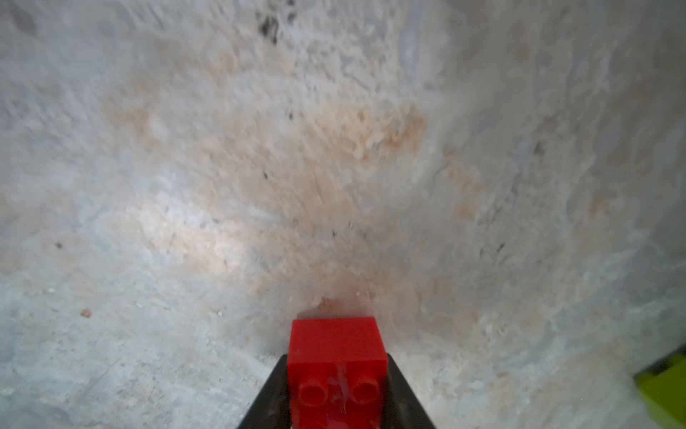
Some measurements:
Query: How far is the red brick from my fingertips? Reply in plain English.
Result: approx 2.1 centimetres
